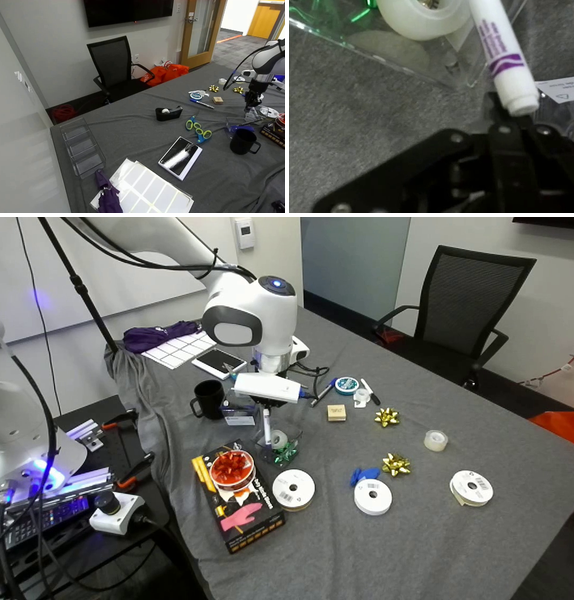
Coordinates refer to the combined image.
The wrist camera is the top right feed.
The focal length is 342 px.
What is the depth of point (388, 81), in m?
0.248
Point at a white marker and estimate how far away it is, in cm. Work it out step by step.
Position in the image: (489, 12)
Endpoints: (471, 16), (502, 4)
Size in pixels = sqrt((502 - 471)^2 + (16 - 4)^2) = 33 px
True size ≈ 1.5 cm
Depth = focal length * true size / size in pixels = 342 * 1.5 / 33 = 15.5 cm
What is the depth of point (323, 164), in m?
0.266
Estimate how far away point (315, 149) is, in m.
0.259
